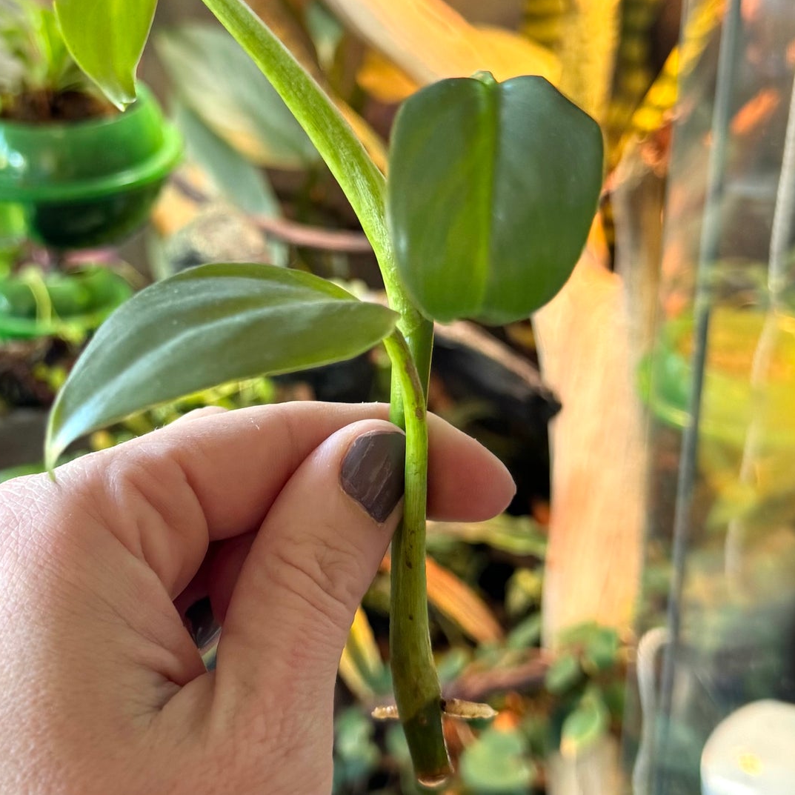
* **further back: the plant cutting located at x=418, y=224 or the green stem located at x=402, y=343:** The green stem
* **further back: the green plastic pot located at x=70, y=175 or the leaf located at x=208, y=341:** The green plastic pot
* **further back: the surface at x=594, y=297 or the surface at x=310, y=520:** The surface at x=594, y=297
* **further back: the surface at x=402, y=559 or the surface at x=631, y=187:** The surface at x=631, y=187
